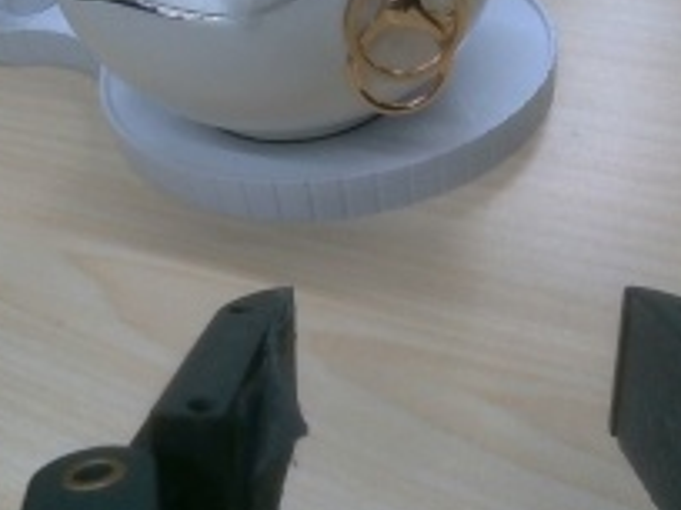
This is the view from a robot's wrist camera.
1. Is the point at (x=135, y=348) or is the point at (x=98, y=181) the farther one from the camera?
the point at (x=98, y=181)
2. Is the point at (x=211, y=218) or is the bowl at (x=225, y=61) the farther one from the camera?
the point at (x=211, y=218)
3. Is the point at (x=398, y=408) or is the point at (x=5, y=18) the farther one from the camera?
the point at (x=5, y=18)
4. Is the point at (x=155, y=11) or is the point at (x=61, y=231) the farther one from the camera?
the point at (x=61, y=231)
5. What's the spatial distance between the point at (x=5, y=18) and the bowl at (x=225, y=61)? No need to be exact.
7 inches
